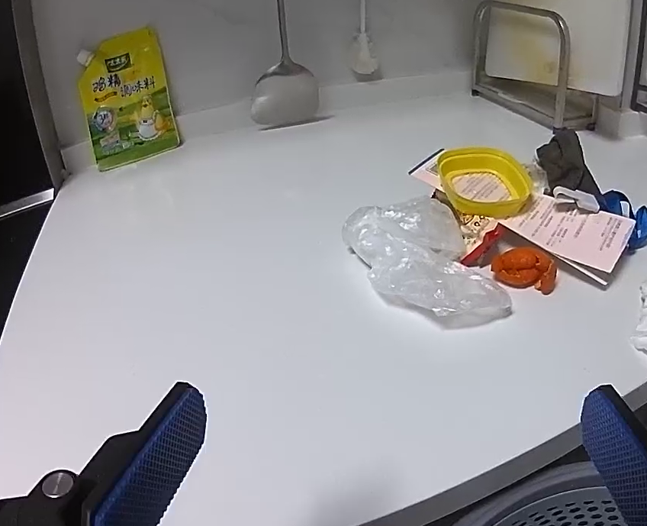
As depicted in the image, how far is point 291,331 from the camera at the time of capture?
1.008 feet

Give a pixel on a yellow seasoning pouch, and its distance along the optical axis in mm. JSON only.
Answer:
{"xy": [128, 108], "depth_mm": 583}

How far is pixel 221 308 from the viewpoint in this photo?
0.34 m

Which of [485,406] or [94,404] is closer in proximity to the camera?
[485,406]

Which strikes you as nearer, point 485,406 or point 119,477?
point 119,477

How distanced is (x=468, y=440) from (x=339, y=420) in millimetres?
70

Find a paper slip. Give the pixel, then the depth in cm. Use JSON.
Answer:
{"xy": [578, 230], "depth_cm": 31.4}

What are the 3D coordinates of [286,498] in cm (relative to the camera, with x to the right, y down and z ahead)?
(-2.1, 11.4, 20.9)

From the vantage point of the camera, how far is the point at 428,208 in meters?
0.33

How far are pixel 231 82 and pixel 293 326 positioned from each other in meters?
0.46

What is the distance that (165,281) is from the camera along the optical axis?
36.9 centimetres

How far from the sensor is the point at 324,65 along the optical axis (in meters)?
0.66

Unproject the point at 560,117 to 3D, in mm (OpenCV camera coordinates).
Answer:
(314, -198, 549)

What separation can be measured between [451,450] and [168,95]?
0.58m

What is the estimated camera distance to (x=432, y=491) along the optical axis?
202mm

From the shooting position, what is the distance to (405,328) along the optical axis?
0.976 feet

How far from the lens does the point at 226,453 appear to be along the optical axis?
233 millimetres

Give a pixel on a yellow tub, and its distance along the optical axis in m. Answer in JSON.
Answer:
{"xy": [483, 181], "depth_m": 0.367}

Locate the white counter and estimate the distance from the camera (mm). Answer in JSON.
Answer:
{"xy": [212, 326], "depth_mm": 320}

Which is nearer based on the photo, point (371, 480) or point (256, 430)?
point (371, 480)

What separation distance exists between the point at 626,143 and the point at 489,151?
327mm
